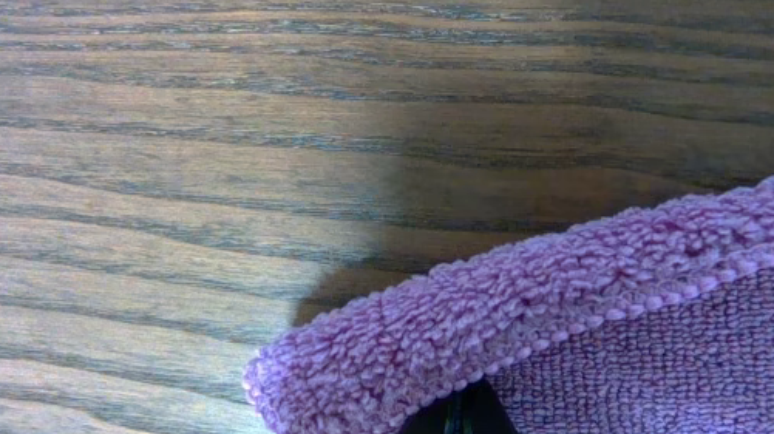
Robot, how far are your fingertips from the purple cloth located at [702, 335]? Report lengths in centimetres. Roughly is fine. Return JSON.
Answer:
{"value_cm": 5}
